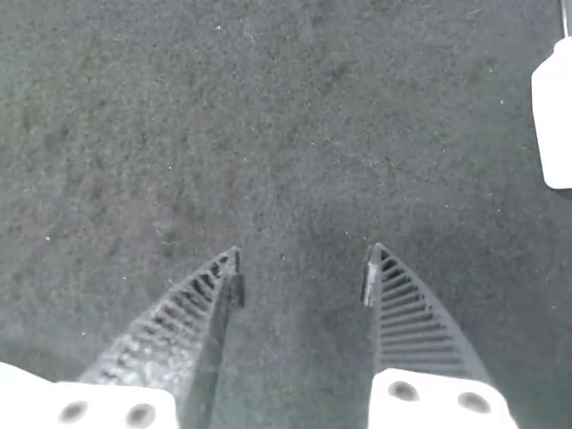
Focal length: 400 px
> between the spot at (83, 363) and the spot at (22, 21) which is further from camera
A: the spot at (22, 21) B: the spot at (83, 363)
A
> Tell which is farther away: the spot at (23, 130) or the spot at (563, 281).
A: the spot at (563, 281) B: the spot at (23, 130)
B
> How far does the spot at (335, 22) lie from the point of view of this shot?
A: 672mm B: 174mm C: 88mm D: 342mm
B
